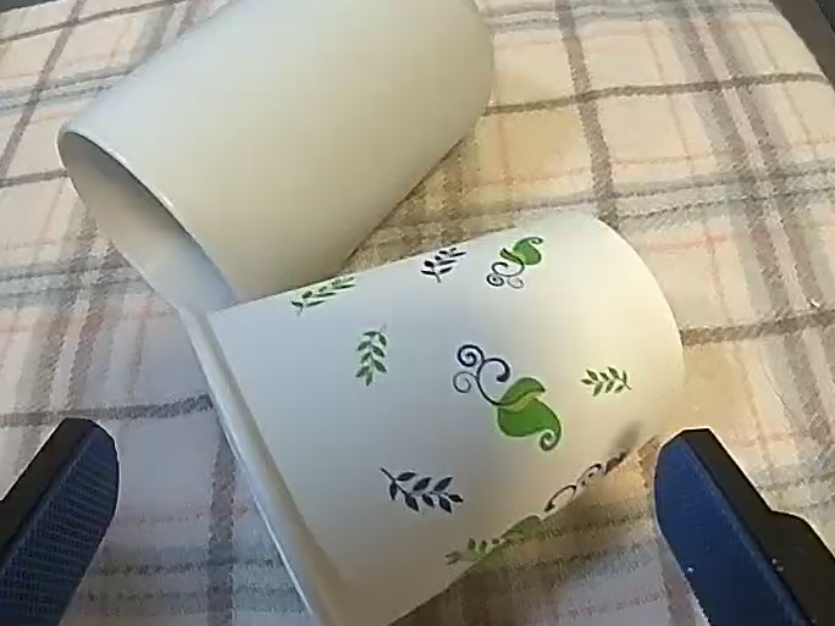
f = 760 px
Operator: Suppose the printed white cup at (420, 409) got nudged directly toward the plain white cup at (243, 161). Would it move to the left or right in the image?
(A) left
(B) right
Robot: A
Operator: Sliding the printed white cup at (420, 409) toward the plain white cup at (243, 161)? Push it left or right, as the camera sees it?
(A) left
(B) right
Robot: A
